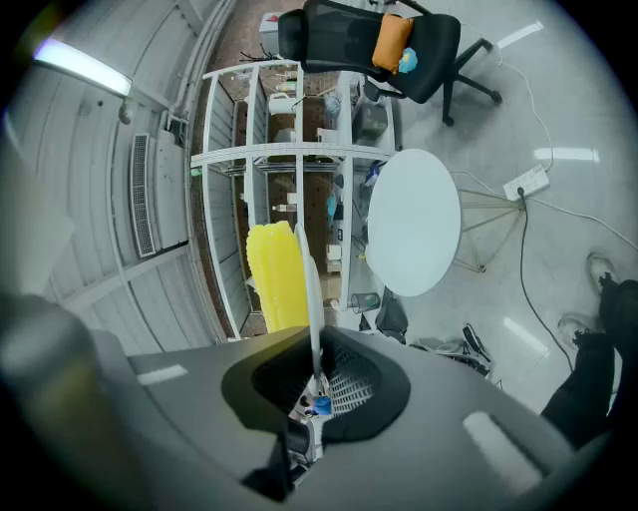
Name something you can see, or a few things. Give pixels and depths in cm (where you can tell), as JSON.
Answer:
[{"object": "table", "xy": [414, 222], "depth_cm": 40.0}, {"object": "corn", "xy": [274, 274]}, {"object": "plate", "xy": [312, 289]}]

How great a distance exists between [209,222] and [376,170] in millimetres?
1643

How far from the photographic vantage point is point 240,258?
1.859 m

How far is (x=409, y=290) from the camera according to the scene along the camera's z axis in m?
0.429

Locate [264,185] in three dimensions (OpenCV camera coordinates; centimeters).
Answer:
(-63.9, -76.8, 157.6)

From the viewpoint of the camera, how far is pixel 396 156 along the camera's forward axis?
44.0 centimetres

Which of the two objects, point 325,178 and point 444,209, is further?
point 325,178

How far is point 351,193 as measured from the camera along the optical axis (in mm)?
1248

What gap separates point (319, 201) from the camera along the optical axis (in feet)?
5.971

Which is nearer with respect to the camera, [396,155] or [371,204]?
[396,155]

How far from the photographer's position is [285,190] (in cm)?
173.3

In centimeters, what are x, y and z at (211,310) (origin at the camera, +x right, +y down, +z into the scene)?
(-168.2, 90.1, 194.6)

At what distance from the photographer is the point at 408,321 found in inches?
50.38

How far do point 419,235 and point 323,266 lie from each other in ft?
5.597

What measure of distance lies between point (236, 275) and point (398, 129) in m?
2.465

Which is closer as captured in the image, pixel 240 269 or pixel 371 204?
pixel 371 204

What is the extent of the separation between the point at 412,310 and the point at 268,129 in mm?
2526

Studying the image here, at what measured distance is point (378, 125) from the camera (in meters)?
1.095
